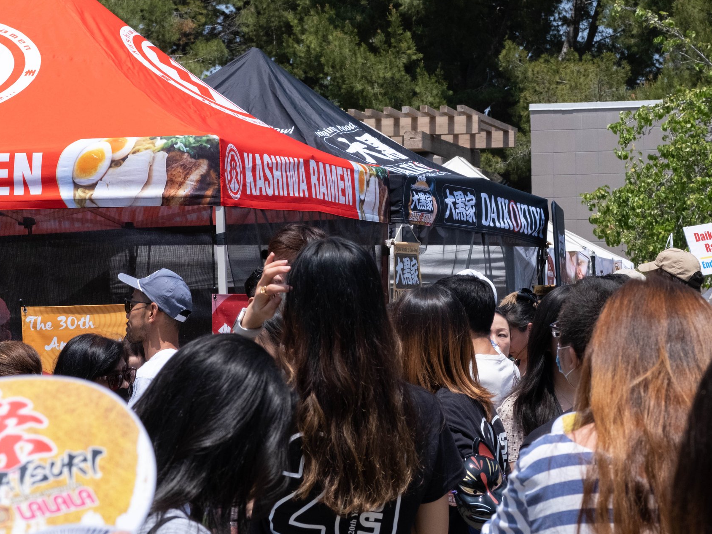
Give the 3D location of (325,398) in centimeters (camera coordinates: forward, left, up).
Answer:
(258, 8, -35)

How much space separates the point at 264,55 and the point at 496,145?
1003 centimetres

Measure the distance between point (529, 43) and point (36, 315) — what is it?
81.7 ft

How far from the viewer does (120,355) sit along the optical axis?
485cm

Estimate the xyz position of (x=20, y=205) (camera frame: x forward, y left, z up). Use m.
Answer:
(5.50, 1.86, 0.34)

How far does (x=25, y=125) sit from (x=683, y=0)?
72.6 ft

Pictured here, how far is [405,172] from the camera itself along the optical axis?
8.31 meters

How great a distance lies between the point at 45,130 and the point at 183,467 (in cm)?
425

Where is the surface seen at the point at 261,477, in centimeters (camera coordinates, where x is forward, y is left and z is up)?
(194, 18, -42)

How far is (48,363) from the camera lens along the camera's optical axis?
5.85 metres

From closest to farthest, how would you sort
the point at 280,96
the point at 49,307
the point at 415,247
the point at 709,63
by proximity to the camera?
1. the point at 49,307
2. the point at 415,247
3. the point at 280,96
4. the point at 709,63

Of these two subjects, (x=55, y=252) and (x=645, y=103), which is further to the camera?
(x=645, y=103)

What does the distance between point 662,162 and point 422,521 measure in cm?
1298

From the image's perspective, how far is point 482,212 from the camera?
9.22 meters

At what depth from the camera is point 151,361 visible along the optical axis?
4129 mm

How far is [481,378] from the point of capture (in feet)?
14.2

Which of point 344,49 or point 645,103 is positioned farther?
point 344,49

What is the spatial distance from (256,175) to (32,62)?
1704 millimetres

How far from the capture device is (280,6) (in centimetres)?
2789

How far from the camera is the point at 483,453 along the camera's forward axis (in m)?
3.12

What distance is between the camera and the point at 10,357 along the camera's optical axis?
4.75 meters

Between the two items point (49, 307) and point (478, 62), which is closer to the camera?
point (49, 307)

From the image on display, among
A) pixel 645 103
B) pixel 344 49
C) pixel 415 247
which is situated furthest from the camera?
pixel 344 49
